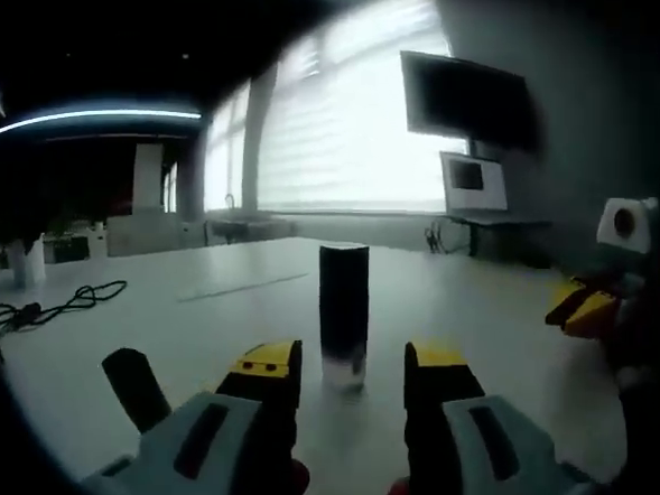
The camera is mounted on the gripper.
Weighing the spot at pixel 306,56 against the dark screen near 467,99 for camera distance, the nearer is the dark screen near 467,99.
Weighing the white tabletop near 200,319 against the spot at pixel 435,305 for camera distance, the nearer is the white tabletop near 200,319.
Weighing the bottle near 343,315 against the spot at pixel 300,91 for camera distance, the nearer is the bottle near 343,315.
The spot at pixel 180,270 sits 55.7 centimetres from the camera.
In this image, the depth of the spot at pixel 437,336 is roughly 25.5 centimetres.
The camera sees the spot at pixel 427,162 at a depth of 108.8 centimetres.
